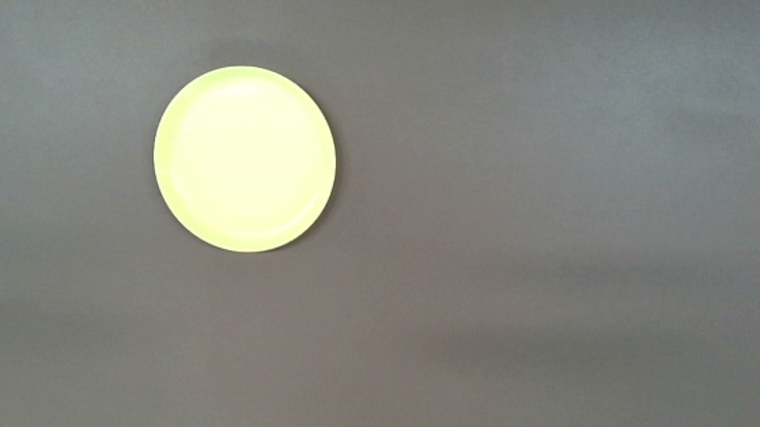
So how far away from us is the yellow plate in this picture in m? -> 0.544 metres
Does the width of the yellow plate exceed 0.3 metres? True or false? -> false
